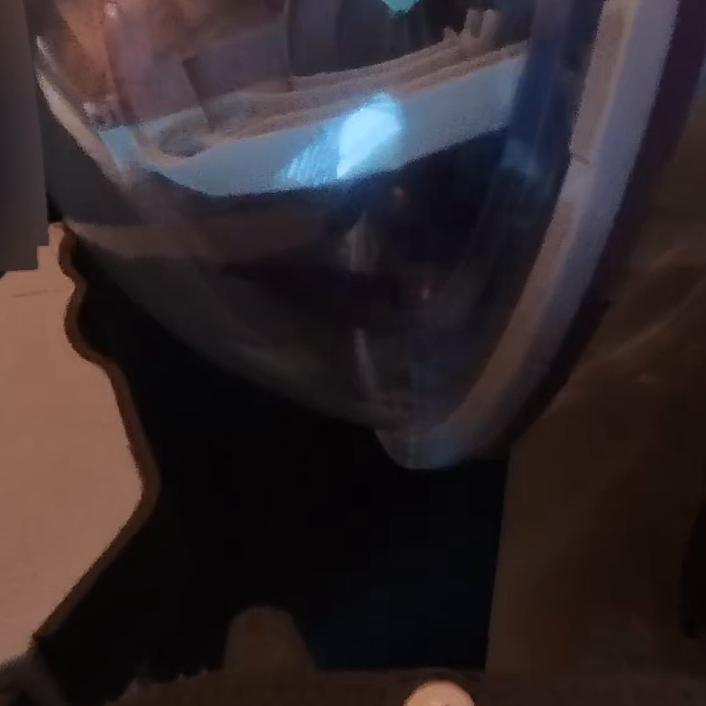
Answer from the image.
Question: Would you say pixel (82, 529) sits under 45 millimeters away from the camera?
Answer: no

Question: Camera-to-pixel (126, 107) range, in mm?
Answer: About 88 millimeters.

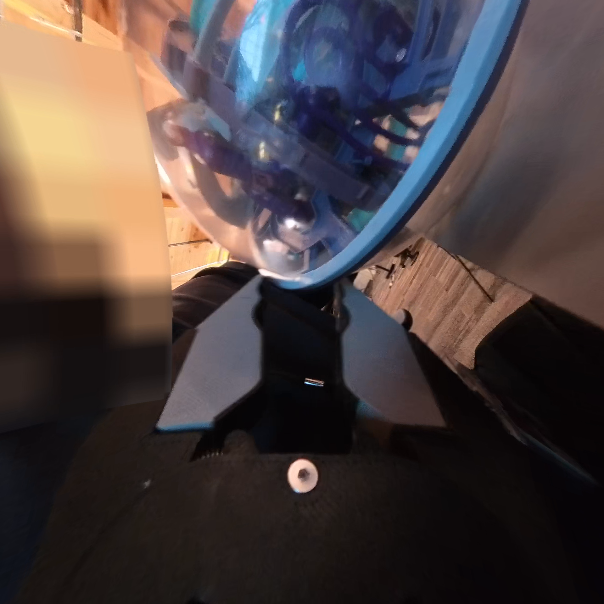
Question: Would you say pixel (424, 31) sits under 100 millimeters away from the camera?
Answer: yes

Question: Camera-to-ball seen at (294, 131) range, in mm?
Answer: About 89 millimeters.

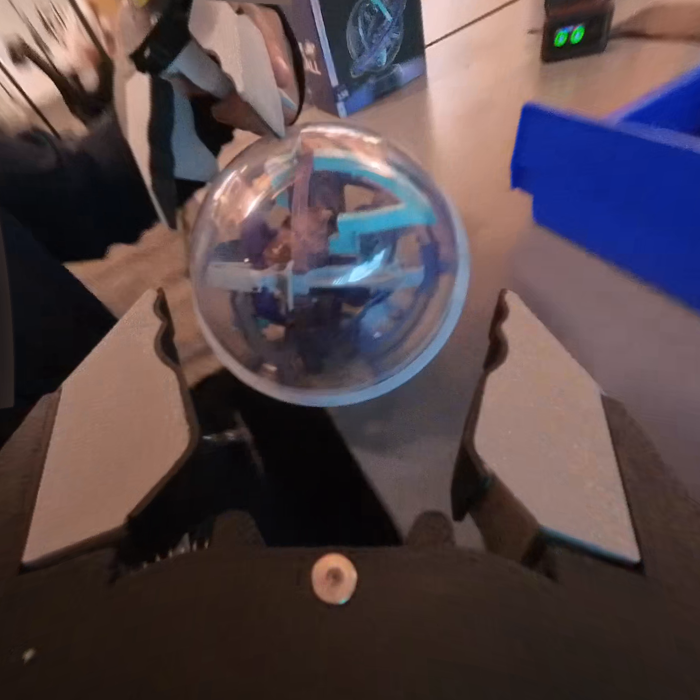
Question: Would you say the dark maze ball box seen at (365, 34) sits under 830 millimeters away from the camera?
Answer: yes

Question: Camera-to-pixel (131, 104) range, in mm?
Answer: About 213 millimeters.

